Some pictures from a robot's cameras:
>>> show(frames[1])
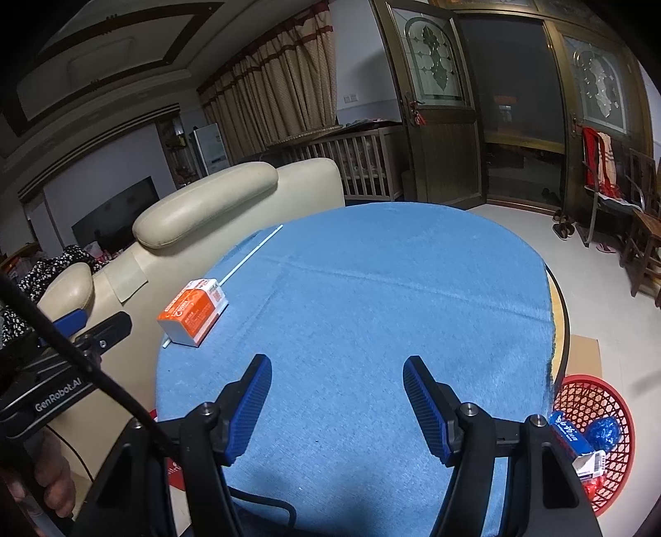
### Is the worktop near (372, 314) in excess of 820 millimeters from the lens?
no

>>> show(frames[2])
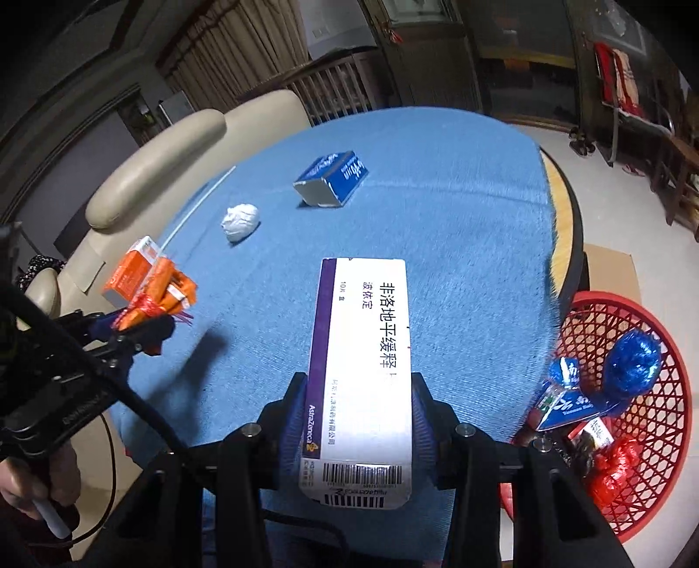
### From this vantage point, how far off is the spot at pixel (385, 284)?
131 millimeters

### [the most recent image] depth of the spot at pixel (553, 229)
188 millimeters

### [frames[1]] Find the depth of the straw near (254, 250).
739 millimeters

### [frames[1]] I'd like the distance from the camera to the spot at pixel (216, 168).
3610 millimeters

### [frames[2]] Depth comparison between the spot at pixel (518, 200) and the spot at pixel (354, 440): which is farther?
the spot at pixel (518, 200)

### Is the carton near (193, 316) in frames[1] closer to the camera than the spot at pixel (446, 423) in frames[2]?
no

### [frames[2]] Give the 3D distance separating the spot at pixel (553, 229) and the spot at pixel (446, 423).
215 millimeters

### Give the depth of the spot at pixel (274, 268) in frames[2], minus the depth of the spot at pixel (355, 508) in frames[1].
98 millimeters

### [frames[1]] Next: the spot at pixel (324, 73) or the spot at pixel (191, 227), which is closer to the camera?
the spot at pixel (191, 227)

